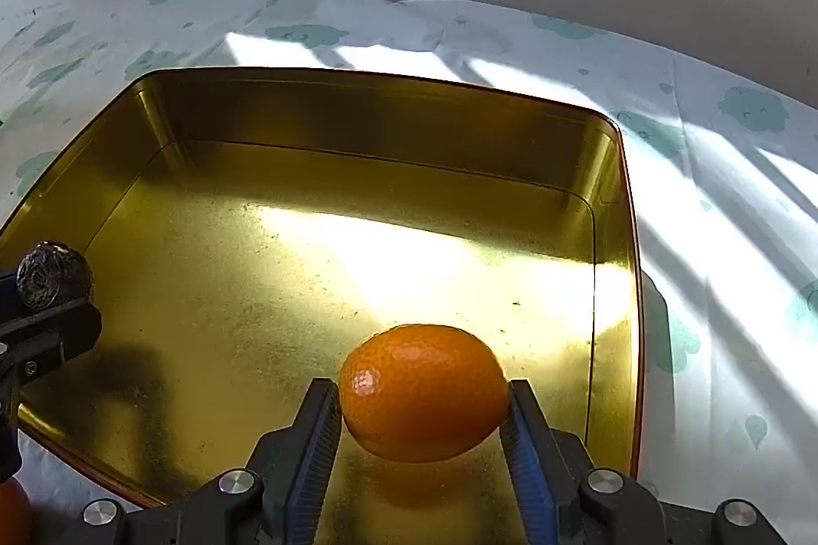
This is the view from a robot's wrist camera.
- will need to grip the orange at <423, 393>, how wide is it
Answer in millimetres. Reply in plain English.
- The real-world width of the orange at <423, 393> is close to 38 millimetres.
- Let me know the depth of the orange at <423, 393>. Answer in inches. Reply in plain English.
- The depth of the orange at <423, 393> is 3.8 inches.
